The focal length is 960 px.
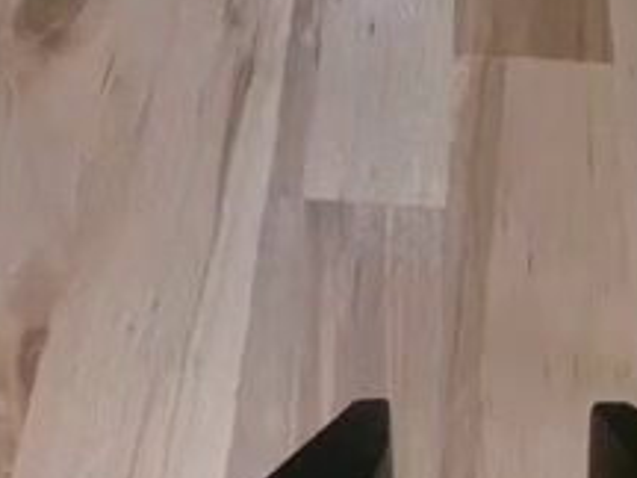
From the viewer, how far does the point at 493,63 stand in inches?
10.17

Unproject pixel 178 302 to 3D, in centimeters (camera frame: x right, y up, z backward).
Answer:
(-3.2, -1.5, -22.5)

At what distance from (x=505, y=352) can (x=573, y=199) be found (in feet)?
0.152

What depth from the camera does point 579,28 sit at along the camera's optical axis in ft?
0.864

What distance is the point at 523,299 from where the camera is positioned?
0.726 ft

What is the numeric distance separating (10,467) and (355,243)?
0.298ft

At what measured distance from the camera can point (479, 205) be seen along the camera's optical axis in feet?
0.771

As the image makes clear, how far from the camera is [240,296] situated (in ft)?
0.738

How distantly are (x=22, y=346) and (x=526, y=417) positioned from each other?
0.374 ft

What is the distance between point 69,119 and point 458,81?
102 mm

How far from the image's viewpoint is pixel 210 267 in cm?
23.0

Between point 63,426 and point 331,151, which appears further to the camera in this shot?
point 331,151

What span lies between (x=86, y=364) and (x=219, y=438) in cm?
3.5

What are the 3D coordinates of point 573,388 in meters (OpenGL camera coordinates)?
(0.058, -0.034, -0.210)

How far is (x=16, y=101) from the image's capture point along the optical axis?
0.844 ft

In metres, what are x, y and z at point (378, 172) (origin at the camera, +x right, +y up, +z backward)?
(0.016, 0.017, -0.241)

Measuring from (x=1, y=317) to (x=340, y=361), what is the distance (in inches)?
3.08

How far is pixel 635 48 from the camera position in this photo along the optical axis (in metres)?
0.259

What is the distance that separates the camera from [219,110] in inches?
9.97
